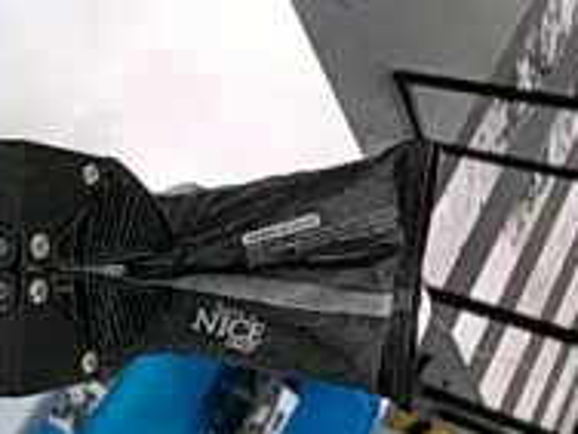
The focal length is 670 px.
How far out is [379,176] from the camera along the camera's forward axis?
0.644ft

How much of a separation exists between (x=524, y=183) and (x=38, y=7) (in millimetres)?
3158

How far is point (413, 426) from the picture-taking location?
260.7 cm

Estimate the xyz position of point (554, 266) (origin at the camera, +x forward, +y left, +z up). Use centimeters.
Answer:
(400.7, -167.6, -30.5)

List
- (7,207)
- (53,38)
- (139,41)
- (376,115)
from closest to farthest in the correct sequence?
(7,207)
(53,38)
(139,41)
(376,115)

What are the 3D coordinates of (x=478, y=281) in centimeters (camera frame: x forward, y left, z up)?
(304.6, -89.4, -30.3)

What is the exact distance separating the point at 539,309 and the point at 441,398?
1548 mm

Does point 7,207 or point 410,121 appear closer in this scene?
point 7,207

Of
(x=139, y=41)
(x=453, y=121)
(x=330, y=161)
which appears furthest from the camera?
(x=453, y=121)

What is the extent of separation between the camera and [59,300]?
0.534 feet

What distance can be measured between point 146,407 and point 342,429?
219 millimetres

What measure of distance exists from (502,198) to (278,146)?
2.720 metres

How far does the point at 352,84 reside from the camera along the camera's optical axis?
1965 millimetres

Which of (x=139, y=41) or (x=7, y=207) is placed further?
(x=139, y=41)

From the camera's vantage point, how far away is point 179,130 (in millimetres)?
475

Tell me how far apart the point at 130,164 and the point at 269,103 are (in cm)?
13.6

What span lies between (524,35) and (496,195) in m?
0.710

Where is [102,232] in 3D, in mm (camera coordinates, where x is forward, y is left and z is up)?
(170, 45, -4)

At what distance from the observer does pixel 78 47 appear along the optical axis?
404mm

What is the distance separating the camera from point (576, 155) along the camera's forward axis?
386.5cm

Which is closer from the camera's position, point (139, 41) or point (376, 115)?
point (139, 41)

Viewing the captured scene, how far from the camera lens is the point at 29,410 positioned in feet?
1.411

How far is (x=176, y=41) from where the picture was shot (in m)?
0.457
